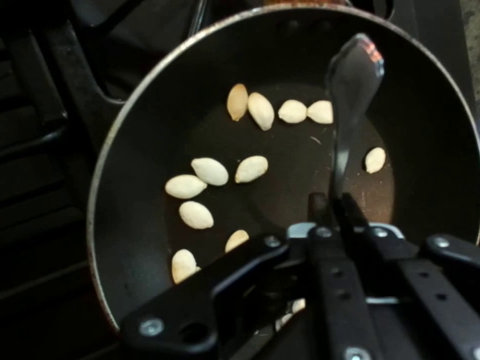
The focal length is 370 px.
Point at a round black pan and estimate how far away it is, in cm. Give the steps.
Location: (269, 48)
Edge pixels: (91, 192), (464, 101)
Apparent size = √((464 - 91)² + (192 - 101)²) = 384 px
True size ≈ 19.8 cm
Depth = focal length × true size / apparent size = 370 × 19.8 / 384 = 19.1 cm
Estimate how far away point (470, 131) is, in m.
0.21
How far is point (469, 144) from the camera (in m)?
0.21
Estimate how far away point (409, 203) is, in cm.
23.1
